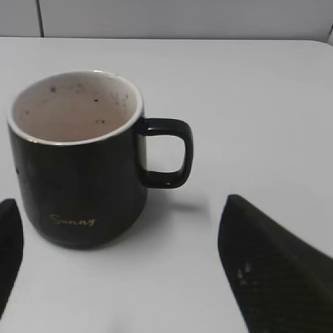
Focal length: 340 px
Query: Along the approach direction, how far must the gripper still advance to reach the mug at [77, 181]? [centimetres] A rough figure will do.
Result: Around 6 centimetres forward.
